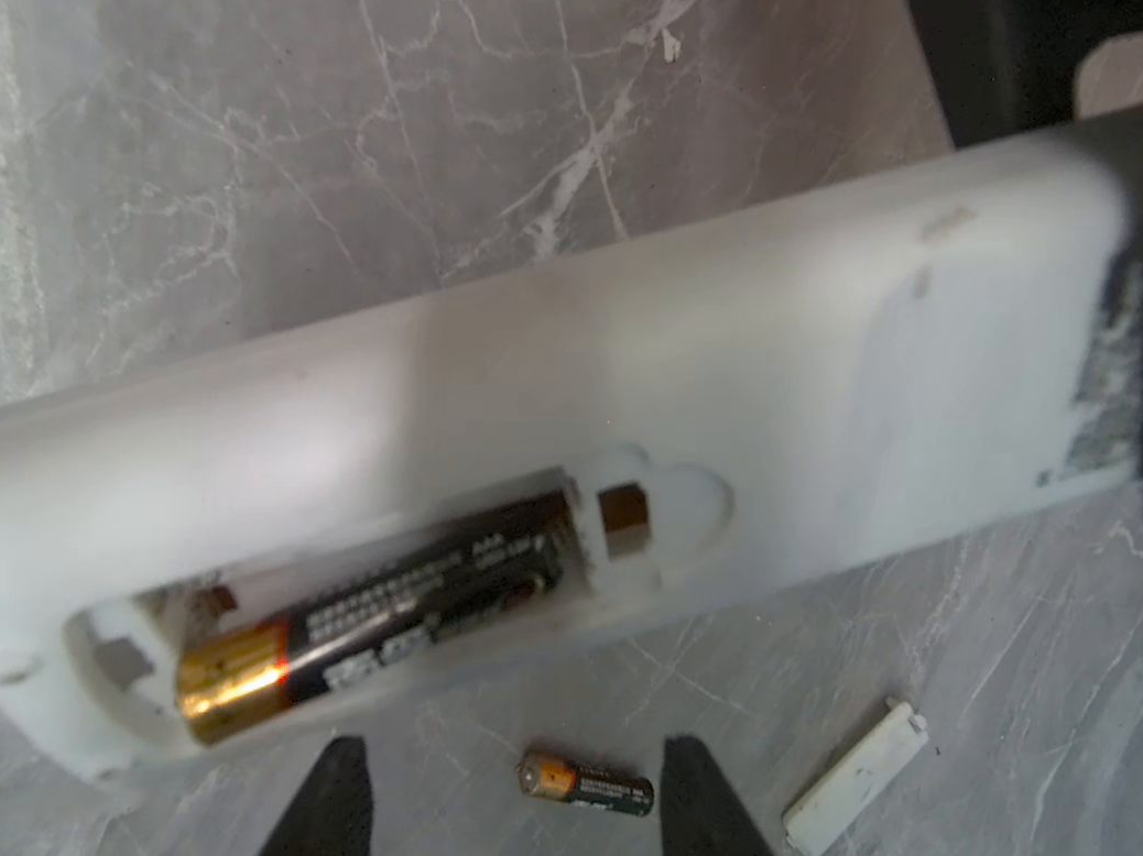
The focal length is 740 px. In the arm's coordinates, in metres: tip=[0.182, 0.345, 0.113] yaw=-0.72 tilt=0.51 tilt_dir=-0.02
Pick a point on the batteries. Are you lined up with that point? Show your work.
Batteries: pixel (389, 617)
Where the gripper would land: (362, 512)
Gap right in the picture: about -0.016 m, ignoring height (the point only appears right of the landing spot because of the viewpoint)
Gap up in the picture: about 0.024 m, ignoring height (the point only appears below the landing spot because of the viewpoint)
Picture right, in the arm's axes = (cos(yaw), sin(yaw)) = (cos(-0.72), sin(-0.72)) = (0.752, -0.659)
Picture up, in the arm's axes = (-sin(yaw), cos(yaw)) = (0.659, 0.752)
Move = gap right * picture right + gap up * picture up = -0.016 * (0.752, -0.659) + 0.024 * (0.659, 0.752) = (0.004, 0.029) m
Goal = tip + move = (0.182, 0.345) + (0.004, 0.029) = (0.186, 0.374) m
Length of the move = sqrt(0.004^2 + 0.029^2) = 0.029 m
Lined up (within 0.02 m)? 0.029 >= 0.02, so no
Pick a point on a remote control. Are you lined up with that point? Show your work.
Remote control: pixel (528, 388)
Where the gripper would land: (362, 512)
Gap right in the picture: about -0.006 m, ignoring height (the point only appears right of the landing spot because of the viewpoint)
Gap up in the picture: about 0.051 m
Picture right, in the arm's axes = (cos(yaw), sin(yaw)) = (cos(-0.72), sin(-0.72)) = (0.752, -0.659)
Picture up, in the arm's axes = (-sin(yaw), cos(yaw)) = (0.659, 0.752)
Move = gap right * picture right + gap up * picture up = -0.006 * (0.752, -0.659) + 0.051 * (0.659, 0.752) = (0.029, 0.042) m
Goal = tip + move = (0.182, 0.345) + (0.029, 0.042) = (0.211, 0.387) m
Length of the move = sqrt(0.029^2 + 0.042^2) = 0.051 m
Lined up (within 0.02 m)? 0.051 >= 0.02, so no
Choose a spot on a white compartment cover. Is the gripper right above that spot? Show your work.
White compartment cover: pixel (853, 777)
Where the gripper would land: (362, 512)
Gap right in the picture: about 0.168 m
Gap up in the picture: about -0.114 m
Picture right, in the arm's axes = (cos(yaw), sin(yaw)) = (cos(-0.72), sin(-0.72)) = (0.752, -0.659)
Picture up, in the arm's axes = (-sin(yaw), cos(yaw)) = (0.659, 0.752)
Move = gap right * picture right + gap up * picture up = 0.168 * (0.752, -0.659) + (-0.114) * (0.659, 0.752) = (0.051, -0.196) m
Goal = tip + move = (0.182, 0.345) + (0.051, -0.196) = (0.233, 0.149) m
Length of the move = sqrt(0.051^2 + (-0.196)^2) = 0.203 m
Lined up (within 0.02 m)? 0.203 >= 0.02, so no
